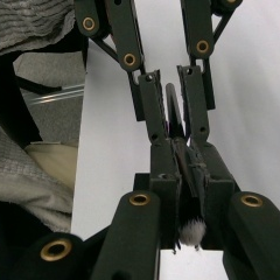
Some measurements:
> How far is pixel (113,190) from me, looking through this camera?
22.1 cm.
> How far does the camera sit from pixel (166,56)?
29.9 cm.
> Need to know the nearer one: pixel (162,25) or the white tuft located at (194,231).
The white tuft located at (194,231).
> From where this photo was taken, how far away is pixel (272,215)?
6.2 cm.
